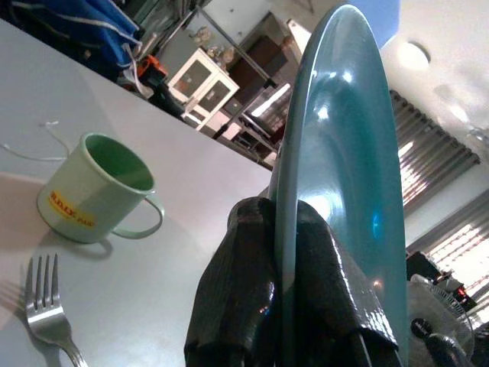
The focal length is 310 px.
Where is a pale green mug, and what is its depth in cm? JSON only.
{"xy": [96, 192], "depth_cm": 27.1}
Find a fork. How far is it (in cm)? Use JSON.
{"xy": [50, 310], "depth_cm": 22.2}
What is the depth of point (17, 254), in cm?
23.9
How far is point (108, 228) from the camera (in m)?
0.305
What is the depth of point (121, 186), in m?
0.276
